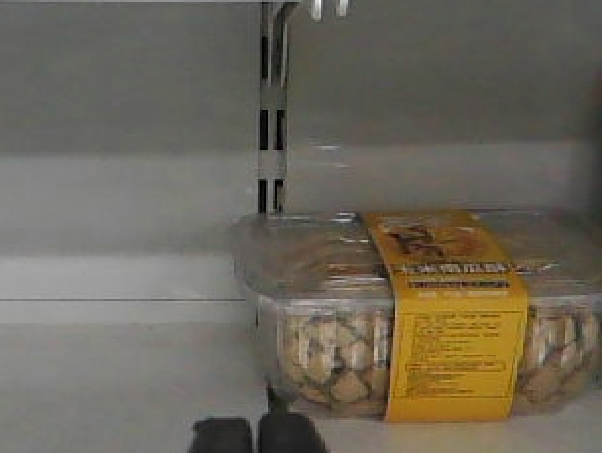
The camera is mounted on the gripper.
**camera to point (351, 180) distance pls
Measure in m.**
0.692

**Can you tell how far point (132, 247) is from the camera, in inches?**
27.5

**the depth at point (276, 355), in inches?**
22.7

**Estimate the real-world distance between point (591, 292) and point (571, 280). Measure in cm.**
1.7

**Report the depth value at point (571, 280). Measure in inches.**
22.7

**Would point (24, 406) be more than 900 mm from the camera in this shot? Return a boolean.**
false

